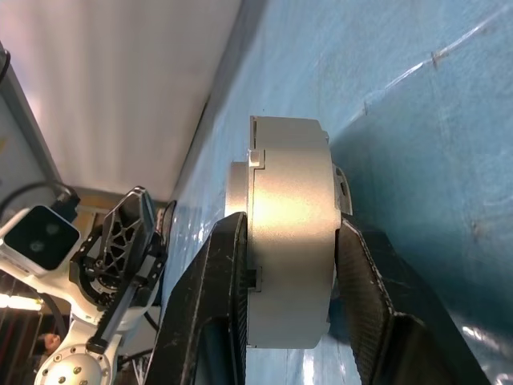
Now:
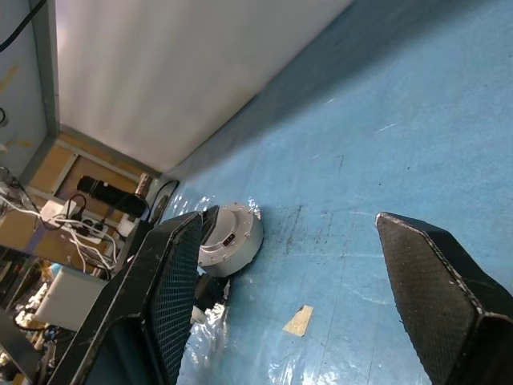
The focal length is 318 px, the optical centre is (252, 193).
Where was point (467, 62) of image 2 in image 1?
out of view
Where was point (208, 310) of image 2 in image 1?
hidden
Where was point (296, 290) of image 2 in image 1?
hidden
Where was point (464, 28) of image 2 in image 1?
out of view
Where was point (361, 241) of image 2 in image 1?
hidden
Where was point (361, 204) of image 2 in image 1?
hidden
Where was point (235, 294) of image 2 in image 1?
hidden
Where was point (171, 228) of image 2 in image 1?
on the gripper
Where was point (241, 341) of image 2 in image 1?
hidden
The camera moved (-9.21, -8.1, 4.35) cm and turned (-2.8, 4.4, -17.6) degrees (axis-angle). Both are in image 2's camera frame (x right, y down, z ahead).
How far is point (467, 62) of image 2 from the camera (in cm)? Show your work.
In image 1: out of view, so can't triangulate
Depth ≈ 23.9 cm
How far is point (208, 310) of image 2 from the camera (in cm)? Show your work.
In image 1: hidden, so can't triangulate
Depth ≈ 40.2 cm
